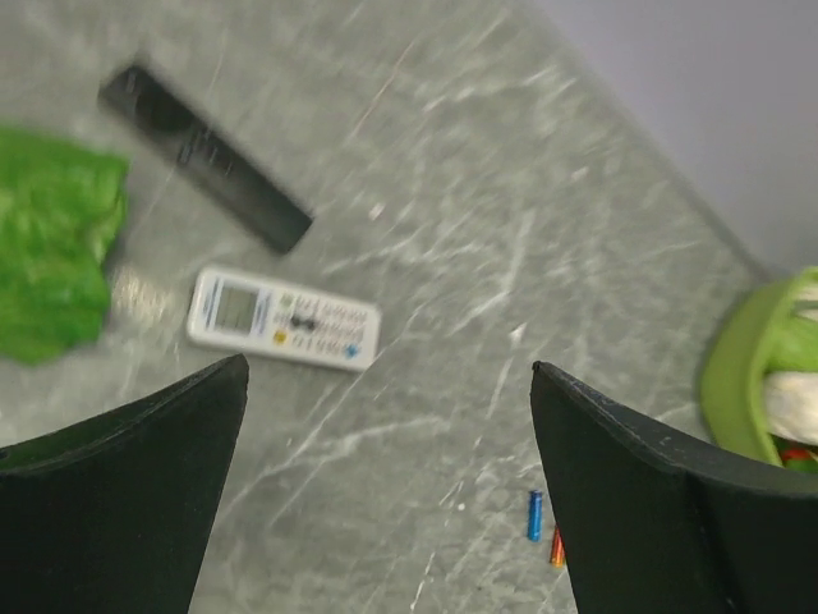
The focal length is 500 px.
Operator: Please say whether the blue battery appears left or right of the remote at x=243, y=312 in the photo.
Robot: Right.
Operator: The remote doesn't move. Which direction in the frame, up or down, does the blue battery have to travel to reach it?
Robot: Up.
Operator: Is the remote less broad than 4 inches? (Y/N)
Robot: Y.
